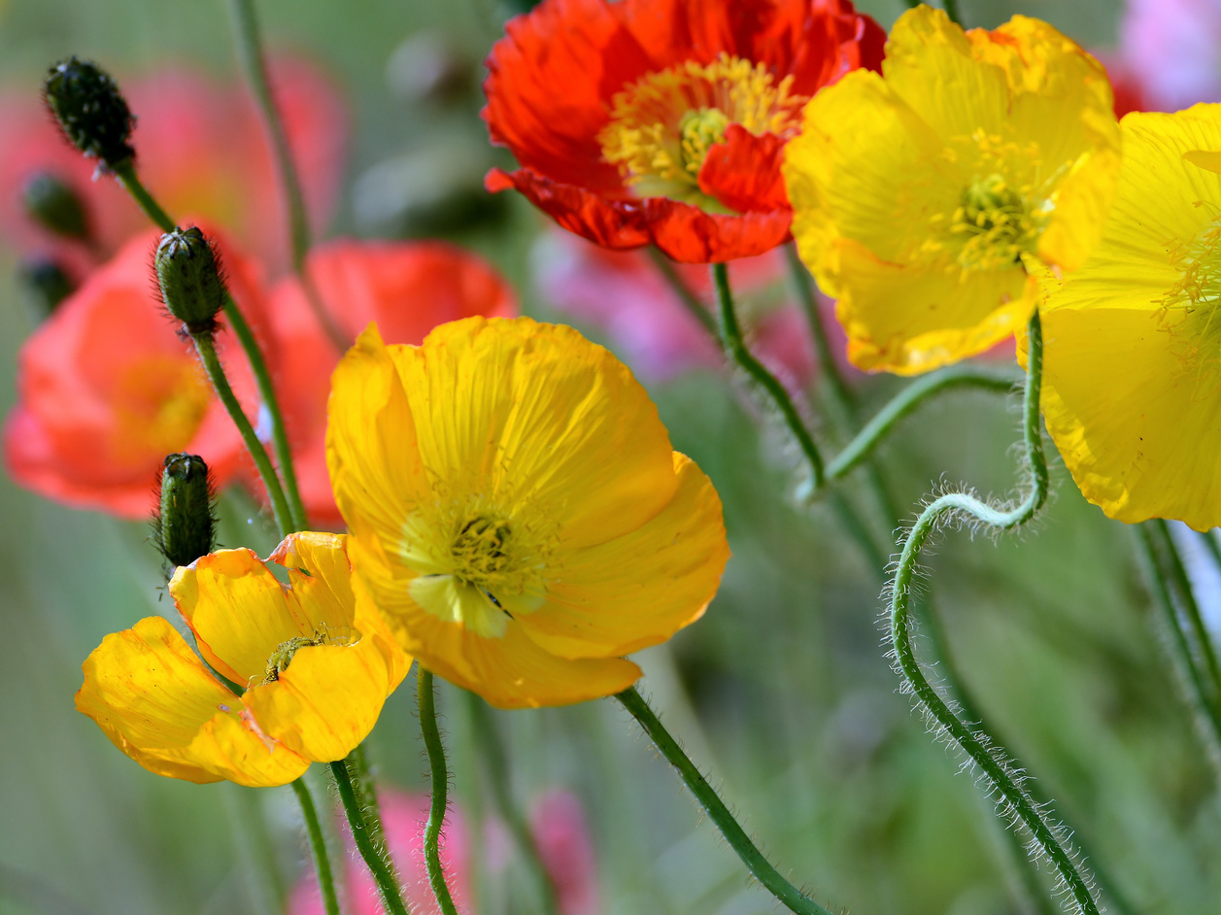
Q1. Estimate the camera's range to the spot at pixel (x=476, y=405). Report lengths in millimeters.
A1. Approximately 355 mm.

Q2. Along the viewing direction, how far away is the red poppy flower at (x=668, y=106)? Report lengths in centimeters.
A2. Close to 41.5 cm.

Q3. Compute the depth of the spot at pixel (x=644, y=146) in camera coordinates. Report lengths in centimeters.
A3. The spot at pixel (x=644, y=146) sits about 41.2 cm away.

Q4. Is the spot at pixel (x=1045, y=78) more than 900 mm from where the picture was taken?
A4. No.

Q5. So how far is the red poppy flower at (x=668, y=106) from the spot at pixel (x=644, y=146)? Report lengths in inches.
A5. Roughly 0.3 in.

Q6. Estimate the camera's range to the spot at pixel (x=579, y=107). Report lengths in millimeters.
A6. Depth: 405 mm.

